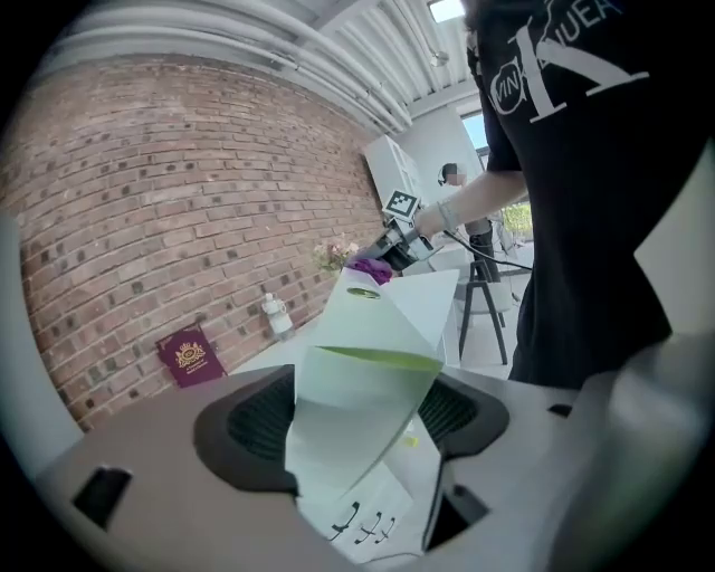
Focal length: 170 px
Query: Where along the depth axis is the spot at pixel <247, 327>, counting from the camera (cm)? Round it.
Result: 59
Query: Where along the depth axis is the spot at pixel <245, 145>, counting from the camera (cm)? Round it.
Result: 60
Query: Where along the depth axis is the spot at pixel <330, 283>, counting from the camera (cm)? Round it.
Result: 97
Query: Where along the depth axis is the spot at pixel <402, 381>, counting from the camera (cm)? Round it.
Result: 6
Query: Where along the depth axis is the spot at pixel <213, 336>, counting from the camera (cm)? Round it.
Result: 48
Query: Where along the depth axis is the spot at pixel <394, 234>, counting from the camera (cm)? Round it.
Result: 35
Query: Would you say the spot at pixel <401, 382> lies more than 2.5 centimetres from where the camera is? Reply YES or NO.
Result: YES
